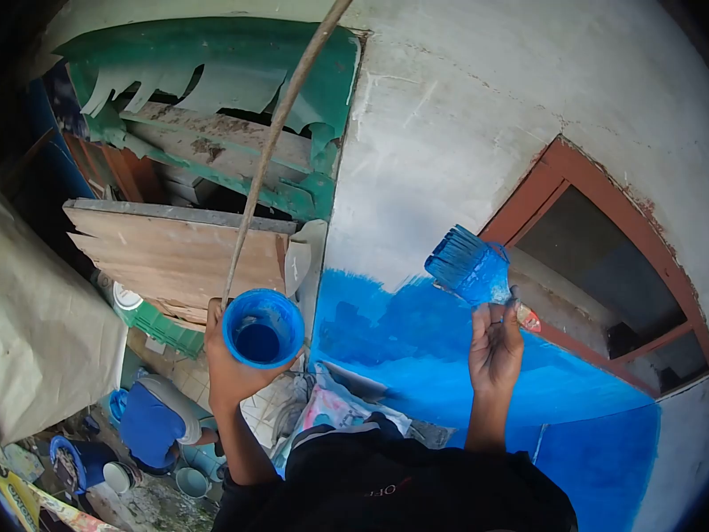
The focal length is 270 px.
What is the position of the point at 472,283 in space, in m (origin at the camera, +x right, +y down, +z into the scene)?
(0.129, 0.019, 0.278)

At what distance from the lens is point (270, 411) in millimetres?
2072

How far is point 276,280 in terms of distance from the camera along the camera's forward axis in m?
0.697

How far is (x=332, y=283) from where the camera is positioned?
69.9 cm

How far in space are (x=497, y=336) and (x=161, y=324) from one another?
2.036m

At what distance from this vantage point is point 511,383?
282mm

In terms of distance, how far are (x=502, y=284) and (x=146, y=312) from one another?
1882mm

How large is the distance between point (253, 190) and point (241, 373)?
216 millimetres

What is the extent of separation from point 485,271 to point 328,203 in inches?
11.81

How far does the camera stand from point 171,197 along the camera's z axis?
1009 millimetres

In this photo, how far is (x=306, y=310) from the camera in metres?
0.960

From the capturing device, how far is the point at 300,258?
0.536m

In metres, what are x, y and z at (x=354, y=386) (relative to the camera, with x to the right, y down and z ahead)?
(0.005, 0.879, 1.851)

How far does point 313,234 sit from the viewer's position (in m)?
0.564

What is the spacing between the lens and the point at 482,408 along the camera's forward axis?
0.304m

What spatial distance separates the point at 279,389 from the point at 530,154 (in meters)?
2.442

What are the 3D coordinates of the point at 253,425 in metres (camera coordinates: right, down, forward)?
(-0.856, 1.371, 1.933)

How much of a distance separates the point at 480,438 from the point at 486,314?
0.197m
